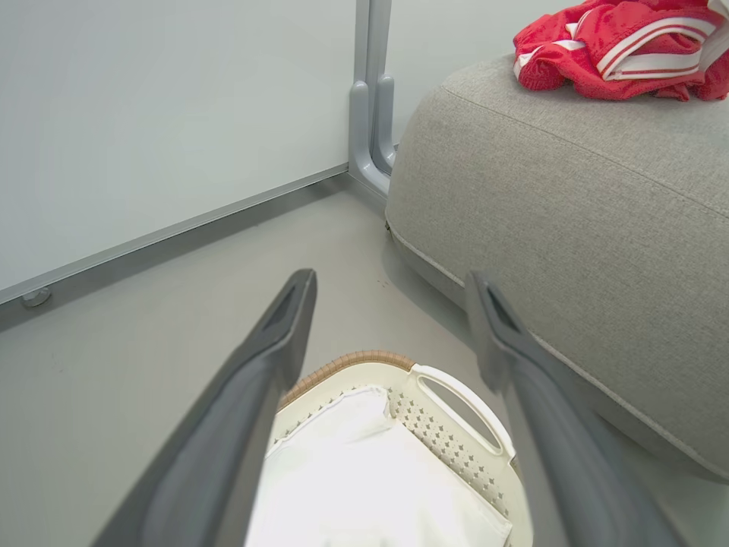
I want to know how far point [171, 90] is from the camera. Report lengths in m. 0.53
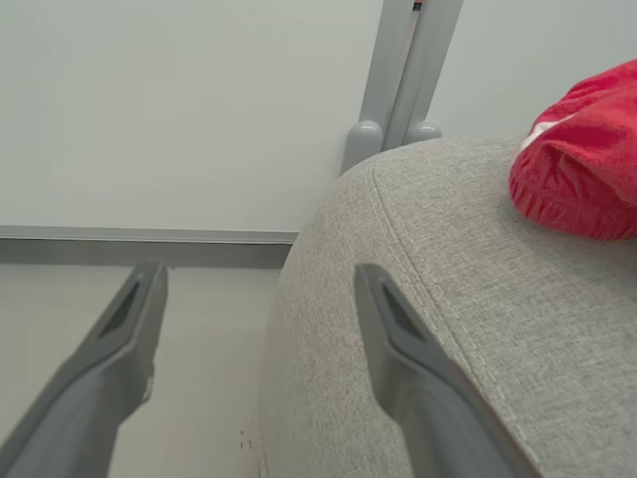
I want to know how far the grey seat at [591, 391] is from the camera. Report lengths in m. 0.15
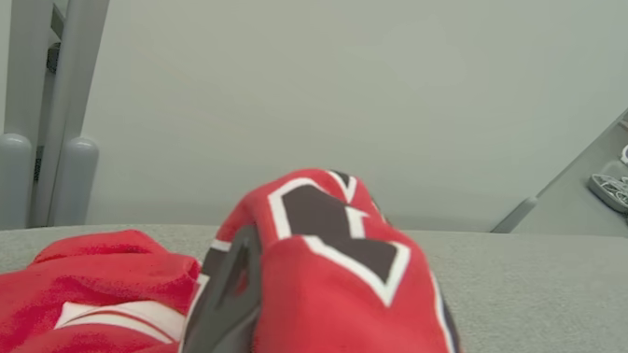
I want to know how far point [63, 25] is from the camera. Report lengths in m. 0.47
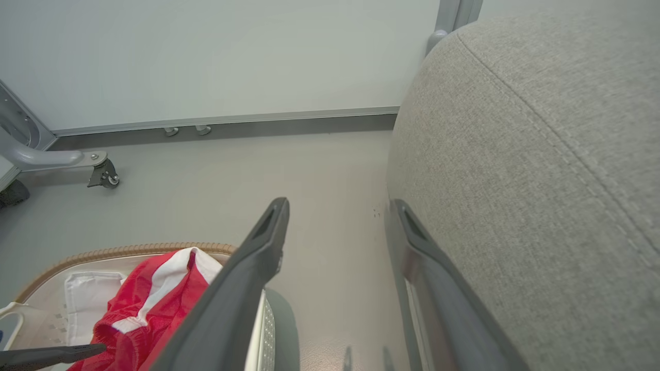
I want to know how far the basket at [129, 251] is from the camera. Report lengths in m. 0.32
